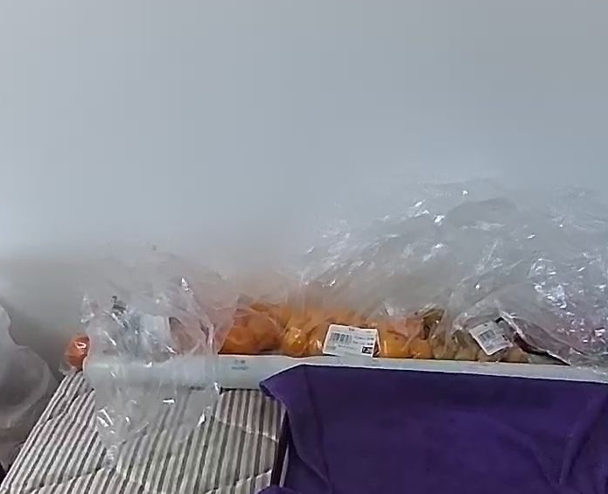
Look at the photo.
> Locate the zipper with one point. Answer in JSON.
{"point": null}
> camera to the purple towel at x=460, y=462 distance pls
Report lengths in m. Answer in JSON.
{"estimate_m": 0.412}
